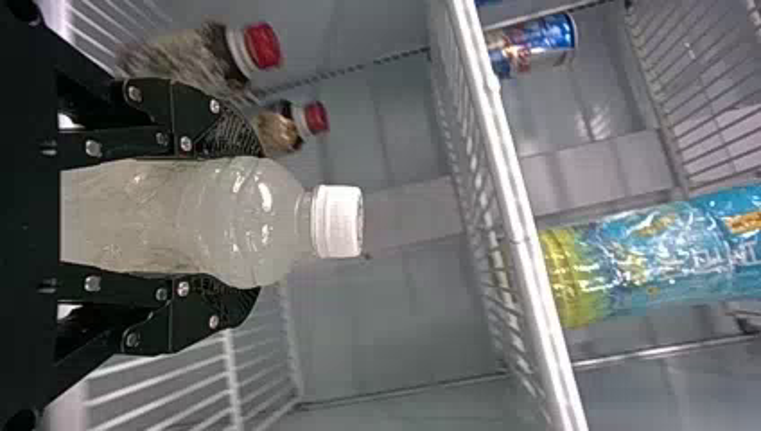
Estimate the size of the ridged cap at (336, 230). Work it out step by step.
True size ≈ 2.9 cm
Endpoints: (336, 185), (336, 257)
Size in the image = 257 - 185 = 72 px
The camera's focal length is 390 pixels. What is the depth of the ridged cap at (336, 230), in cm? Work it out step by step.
Depth = focal length × true size / size in the image = 390 × 2.9 / 72 = 15.7 cm
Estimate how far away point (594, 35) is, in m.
0.578
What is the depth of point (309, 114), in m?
0.452
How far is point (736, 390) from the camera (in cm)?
32.2
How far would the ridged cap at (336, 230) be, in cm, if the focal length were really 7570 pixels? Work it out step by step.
Depth = focal length × true size / size in the image = 7570 × 2.9 / 72 = 304.9 cm
